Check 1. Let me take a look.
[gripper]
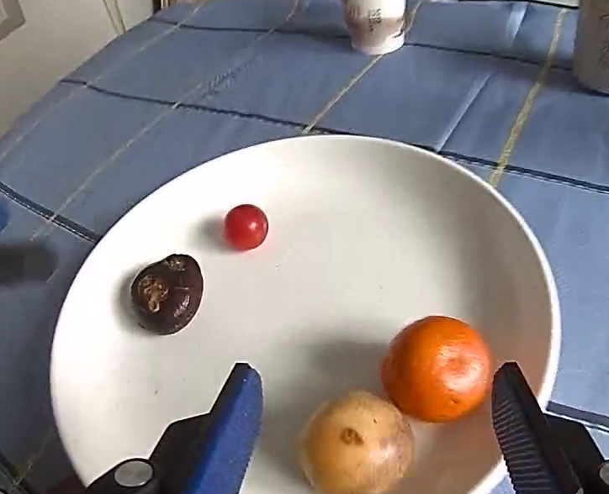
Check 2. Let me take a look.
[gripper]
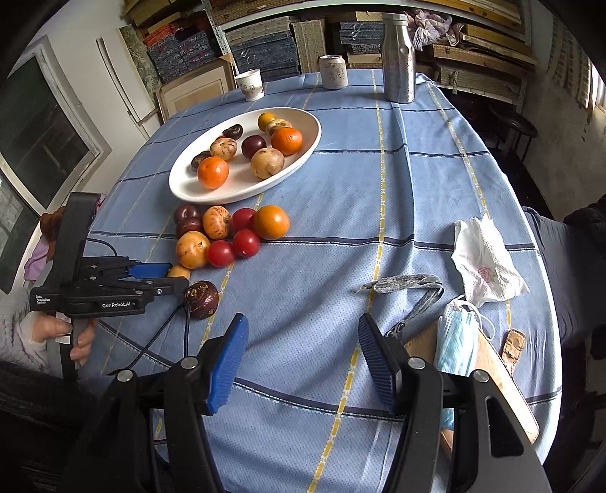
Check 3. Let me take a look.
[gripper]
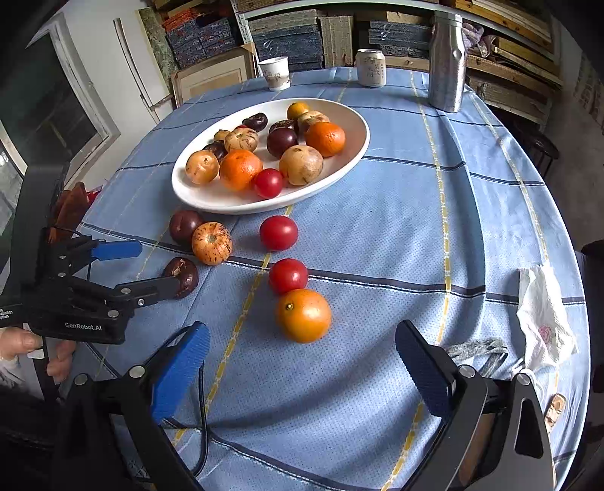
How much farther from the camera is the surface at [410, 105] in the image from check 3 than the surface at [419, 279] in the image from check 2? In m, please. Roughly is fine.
0.14 m
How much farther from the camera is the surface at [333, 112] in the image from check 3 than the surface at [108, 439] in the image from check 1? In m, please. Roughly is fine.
0.06 m
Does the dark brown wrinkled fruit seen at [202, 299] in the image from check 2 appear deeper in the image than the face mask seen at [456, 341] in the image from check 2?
yes
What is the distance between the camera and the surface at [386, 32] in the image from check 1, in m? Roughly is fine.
0.47 m
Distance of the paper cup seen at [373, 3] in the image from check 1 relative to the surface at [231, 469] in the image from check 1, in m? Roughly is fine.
0.45 m
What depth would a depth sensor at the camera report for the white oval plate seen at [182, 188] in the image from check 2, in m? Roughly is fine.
0.32 m
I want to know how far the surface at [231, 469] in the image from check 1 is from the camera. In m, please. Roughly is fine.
0.09 m
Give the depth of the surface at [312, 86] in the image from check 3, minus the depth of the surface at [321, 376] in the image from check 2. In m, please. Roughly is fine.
0.27 m
